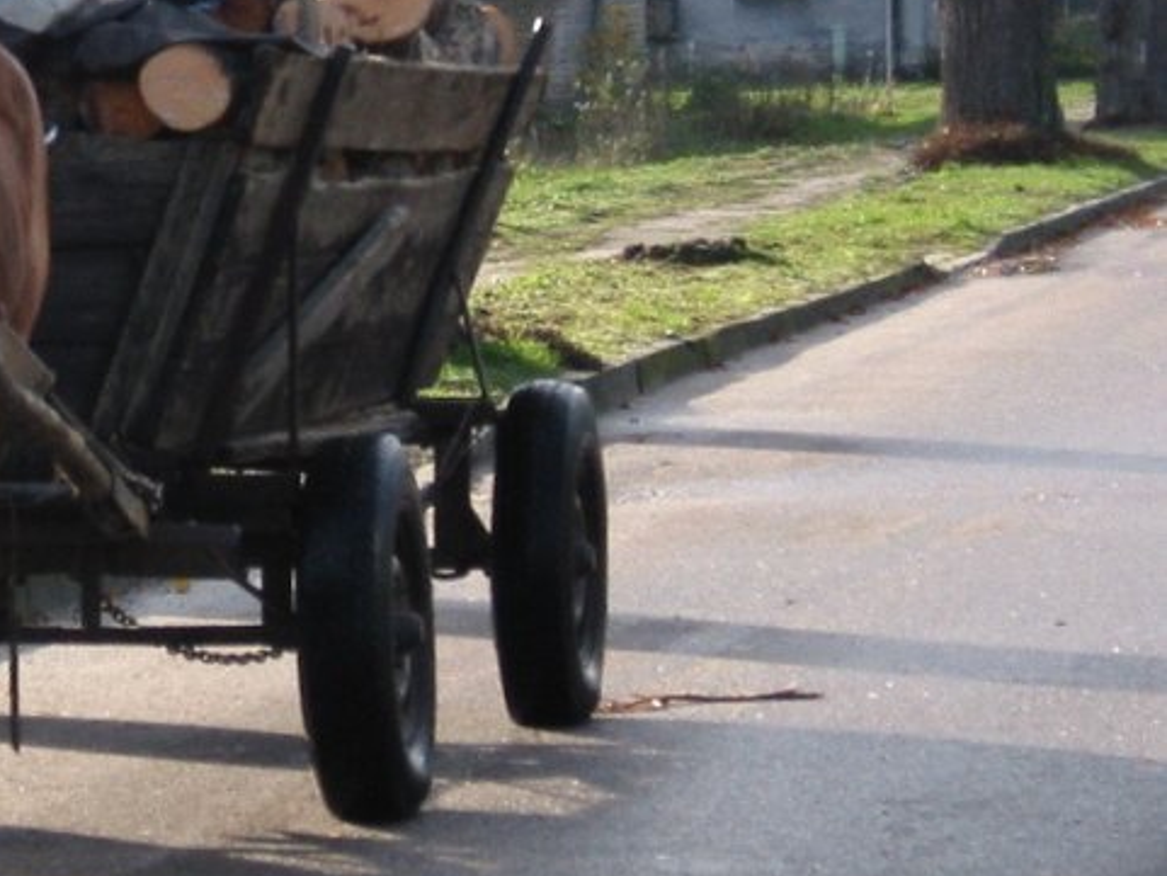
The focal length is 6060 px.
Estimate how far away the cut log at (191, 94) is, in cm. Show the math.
Edges: (136, 88), (234, 88)
Actual size ≈ 19.6 cm
Size in the image = 234 - 136 = 98 px
Distance from the camera = focal length · actual size / size in the image = 6060 · 19.6 / 98 = 1212.0 cm
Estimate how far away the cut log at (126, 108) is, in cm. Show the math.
Edges: (82, 88), (160, 133)
Actual size ≈ 18.4 cm
Size in the image = √((160 - 82)² + (133 - 88)²) = 90 px
Distance from the camera = focal length · actual size / size in the image = 6060 · 18.4 / 90 = 1238.9 cm
